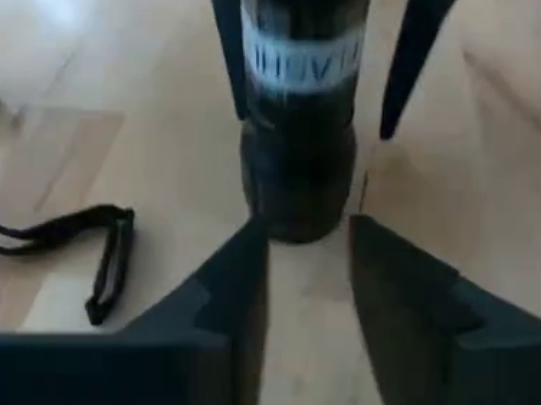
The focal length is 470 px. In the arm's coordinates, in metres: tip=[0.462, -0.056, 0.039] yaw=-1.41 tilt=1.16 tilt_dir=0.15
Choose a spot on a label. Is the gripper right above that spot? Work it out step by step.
Label: at (294, 65)
Going straight down, the gripper lands at: (301, 305)
Offset right in the picture ≈ -0.005 m
Offset up in the picture ≈ 0.020 m
Picture right, in the arm's axes = (cos(yaw), sin(yaw)) = (cos(-1.41), sin(-1.41)) = (0.160, -0.987)
Picture up, in the arm's axes = (-sin(yaw), cos(yaw)) = (0.987, 0.160)
Move = offset right · picture right + offset up · picture up = -0.005 · (0.160, -0.987) + 0.020 · (0.987, 0.160) = (0.019, 0.008) m
Goal = tip + move = (0.462, -0.056) + (0.019, 0.008) = (0.481, -0.048) m
Distance to move = √(0.019² + 0.008²) = 0.021 m
Lined up (within 0.02 m)? 0.021 ≥ 0.02, so no
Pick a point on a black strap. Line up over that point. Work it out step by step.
Black strap: at (48, 236)
Going straight down, the gripper lands at: (301, 305)
Offset right in the picture ≈ -0.080 m
Offset up in the picture ≈ 0.022 m
Picture right, in the arm's axes = (cos(yaw), sin(yaw)) = (cos(-1.41), sin(-1.41)) = (0.160, -0.987)
Picture up, in the arm's axes = (-sin(yaw), cos(yaw)) = (0.987, 0.160)
Move = offset right · picture right + offset up · picture up = -0.080 · (0.160, -0.987) + 0.022 · (0.987, 0.160) = (0.009, 0.082) m
Goal = tip + move = (0.462, -0.056) + (0.009, 0.082) = (0.471, 0.026) m
Distance to move = √(0.009² + 0.082²) = 0.082 m
Lined up already (within 0.02 m)? 0.082 ≥ 0.02, so no
